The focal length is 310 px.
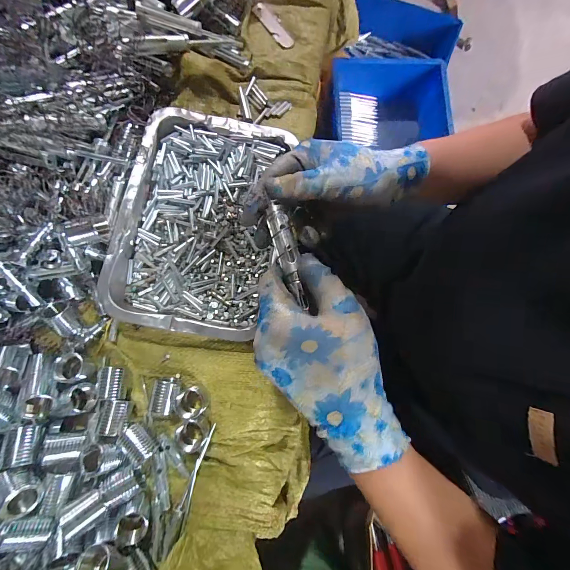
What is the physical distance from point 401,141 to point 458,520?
1005mm

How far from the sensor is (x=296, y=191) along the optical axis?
0.25 m

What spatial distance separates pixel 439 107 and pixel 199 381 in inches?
39.53

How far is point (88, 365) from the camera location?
331mm

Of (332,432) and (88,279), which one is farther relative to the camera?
(88,279)

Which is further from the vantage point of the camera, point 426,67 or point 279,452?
point 426,67

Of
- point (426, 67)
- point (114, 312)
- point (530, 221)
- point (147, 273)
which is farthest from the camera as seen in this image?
point (426, 67)

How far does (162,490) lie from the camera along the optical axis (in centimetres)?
30.2

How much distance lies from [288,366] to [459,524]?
0.17 meters

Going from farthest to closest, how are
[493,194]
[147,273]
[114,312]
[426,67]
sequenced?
[426,67] > [147,273] > [114,312] > [493,194]

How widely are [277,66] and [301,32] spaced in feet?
0.23

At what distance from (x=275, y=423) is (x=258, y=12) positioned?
1.796 ft

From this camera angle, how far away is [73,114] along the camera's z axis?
1.118ft

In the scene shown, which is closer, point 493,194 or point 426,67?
point 493,194

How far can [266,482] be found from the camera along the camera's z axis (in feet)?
1.02

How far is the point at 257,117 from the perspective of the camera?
0.40 m

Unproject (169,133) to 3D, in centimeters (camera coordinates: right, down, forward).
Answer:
(-14.0, -18.3, 37.0)

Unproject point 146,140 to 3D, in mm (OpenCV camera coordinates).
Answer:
(-159, -166, 350)

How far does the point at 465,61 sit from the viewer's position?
4.201 ft

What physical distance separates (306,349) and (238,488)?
0.639 ft

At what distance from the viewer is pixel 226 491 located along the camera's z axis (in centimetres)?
29.6

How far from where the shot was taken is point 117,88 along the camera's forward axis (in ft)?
1.16

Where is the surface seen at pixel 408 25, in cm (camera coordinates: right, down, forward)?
(44.0, -92.3, 108.7)
